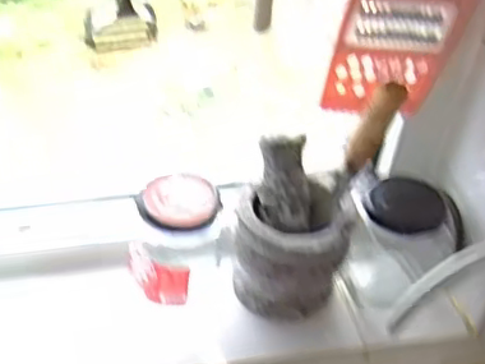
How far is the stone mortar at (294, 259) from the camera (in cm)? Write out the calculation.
Edges: (254, 187), (254, 313)
Real size ≈ 11.3 cm
Size in the image = 313 − 187 = 126 px
Focal length ≈ 740 px
Distance from the camera = focal length × real size / size in the image = 740 × 11.3 / 126 = 66.4 cm
